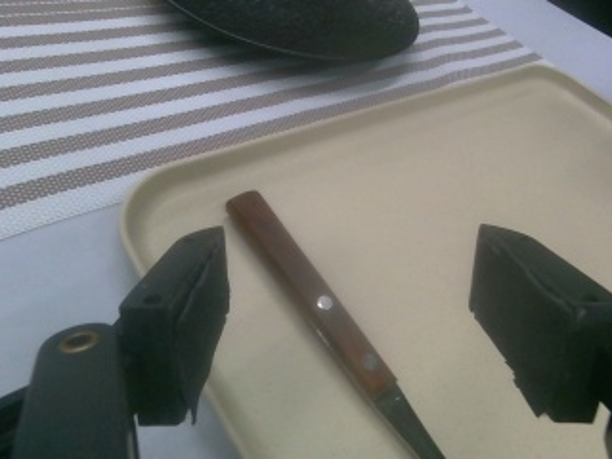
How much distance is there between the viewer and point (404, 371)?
155mm

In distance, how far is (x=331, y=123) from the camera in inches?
9.01

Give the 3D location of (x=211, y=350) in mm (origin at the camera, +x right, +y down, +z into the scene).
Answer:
(-19, 25, 85)

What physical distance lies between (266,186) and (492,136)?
0.555 ft

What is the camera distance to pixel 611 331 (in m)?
0.066

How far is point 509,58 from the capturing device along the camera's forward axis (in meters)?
0.373

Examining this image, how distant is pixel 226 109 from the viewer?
0.232 metres

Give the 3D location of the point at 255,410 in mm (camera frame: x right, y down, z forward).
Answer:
(-16, 59, 134)

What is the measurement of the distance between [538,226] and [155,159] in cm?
20.6

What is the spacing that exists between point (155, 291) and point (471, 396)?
133 mm

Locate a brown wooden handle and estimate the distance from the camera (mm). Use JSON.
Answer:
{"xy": [312, 291], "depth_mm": 160}

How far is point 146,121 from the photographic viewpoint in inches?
8.28

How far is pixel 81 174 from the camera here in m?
0.180

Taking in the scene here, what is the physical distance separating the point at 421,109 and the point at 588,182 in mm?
120

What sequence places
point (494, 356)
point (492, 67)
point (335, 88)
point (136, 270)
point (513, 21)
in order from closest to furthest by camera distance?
point (136, 270)
point (494, 356)
point (335, 88)
point (492, 67)
point (513, 21)

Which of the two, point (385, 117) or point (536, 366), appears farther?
point (385, 117)

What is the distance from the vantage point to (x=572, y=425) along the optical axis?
0.515ft

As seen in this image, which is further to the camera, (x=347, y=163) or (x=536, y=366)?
(x=347, y=163)
